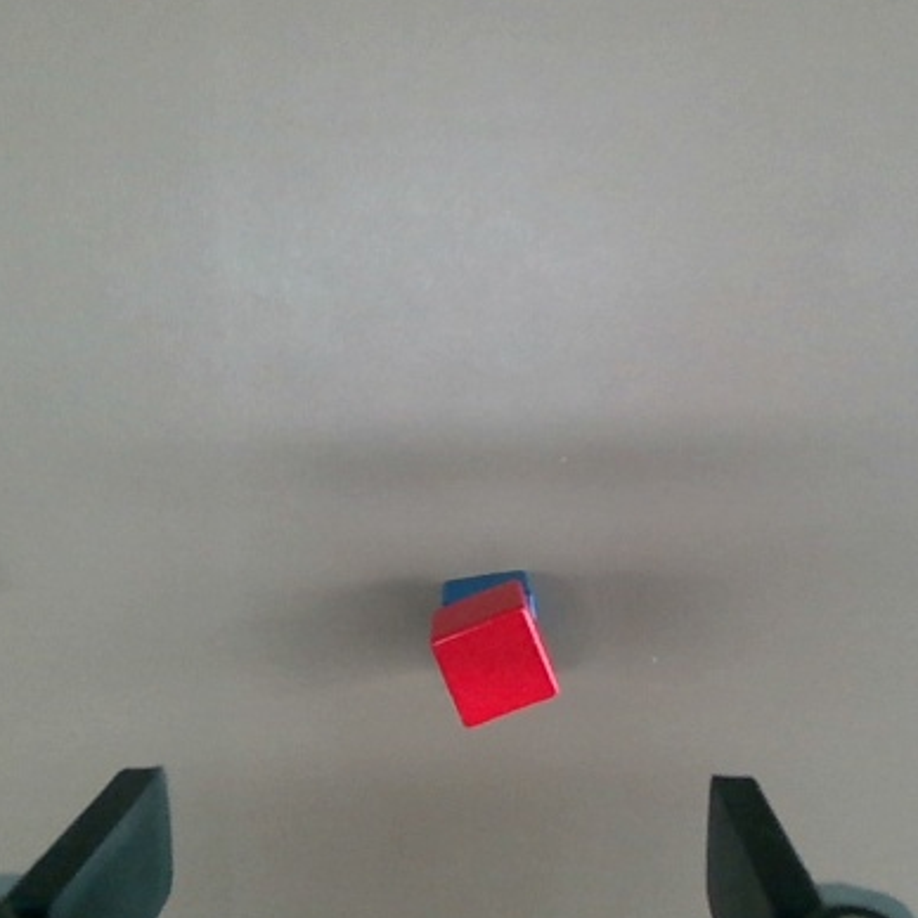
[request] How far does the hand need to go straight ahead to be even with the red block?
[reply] 273 millimetres
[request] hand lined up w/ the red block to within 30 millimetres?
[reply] no
